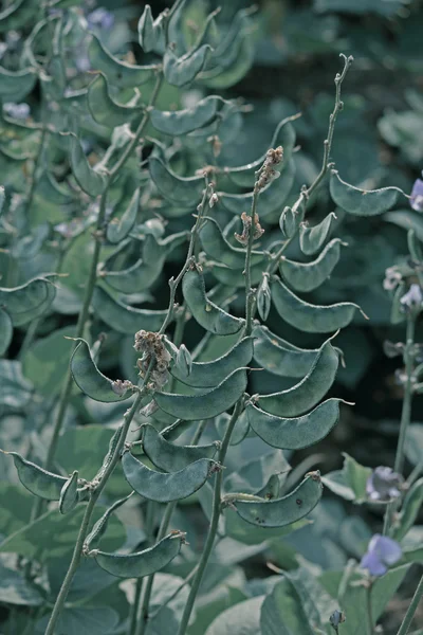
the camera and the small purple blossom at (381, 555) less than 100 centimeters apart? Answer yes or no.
yes
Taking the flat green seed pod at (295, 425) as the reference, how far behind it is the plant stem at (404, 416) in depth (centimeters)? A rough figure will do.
27
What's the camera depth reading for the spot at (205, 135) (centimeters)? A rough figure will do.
114
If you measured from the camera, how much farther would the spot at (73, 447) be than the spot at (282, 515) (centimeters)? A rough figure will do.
34
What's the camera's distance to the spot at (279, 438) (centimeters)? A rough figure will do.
88
